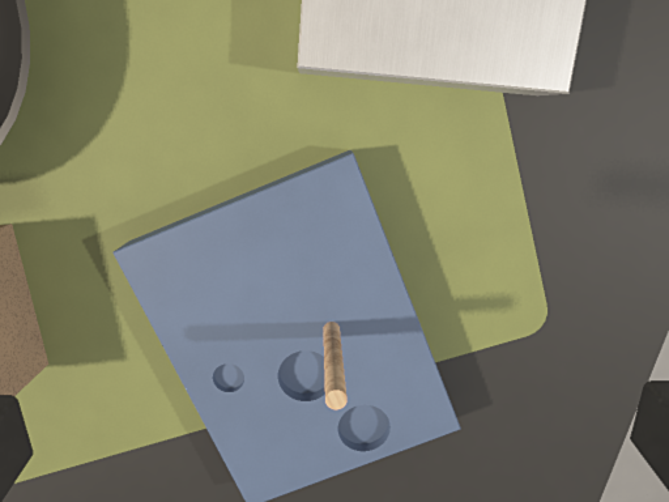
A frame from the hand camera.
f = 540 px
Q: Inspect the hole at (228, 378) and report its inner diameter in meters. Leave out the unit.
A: 0.014
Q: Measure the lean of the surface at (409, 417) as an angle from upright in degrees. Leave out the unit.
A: 90
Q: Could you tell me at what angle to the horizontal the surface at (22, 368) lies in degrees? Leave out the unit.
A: 90
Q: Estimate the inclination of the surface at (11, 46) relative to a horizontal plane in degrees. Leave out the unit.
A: 41
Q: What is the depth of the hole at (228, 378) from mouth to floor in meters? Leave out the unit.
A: 0.004
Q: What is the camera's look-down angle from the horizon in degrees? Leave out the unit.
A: 75
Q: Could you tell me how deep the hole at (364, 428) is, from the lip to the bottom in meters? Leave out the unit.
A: 0.006
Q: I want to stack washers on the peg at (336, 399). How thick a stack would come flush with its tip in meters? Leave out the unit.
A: 0.060
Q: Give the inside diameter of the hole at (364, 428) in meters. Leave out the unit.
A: 0.025
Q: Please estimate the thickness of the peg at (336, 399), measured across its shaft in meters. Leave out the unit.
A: 0.007
